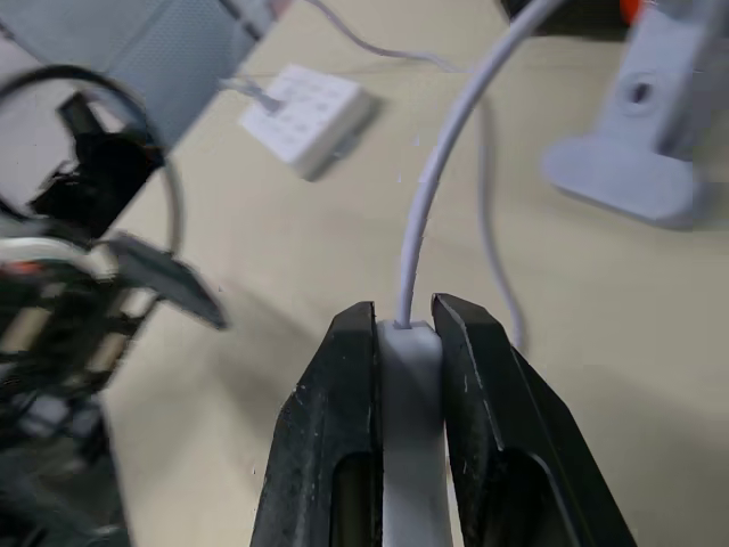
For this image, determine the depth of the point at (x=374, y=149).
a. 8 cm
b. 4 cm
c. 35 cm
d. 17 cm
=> c.
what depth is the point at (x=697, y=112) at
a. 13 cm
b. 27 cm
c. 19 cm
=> c.
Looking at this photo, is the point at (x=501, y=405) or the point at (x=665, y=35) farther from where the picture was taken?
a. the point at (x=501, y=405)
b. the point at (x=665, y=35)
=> b.
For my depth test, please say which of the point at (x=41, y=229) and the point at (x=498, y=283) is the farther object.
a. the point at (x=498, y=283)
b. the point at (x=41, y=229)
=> a.
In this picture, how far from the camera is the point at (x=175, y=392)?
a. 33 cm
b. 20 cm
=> a.
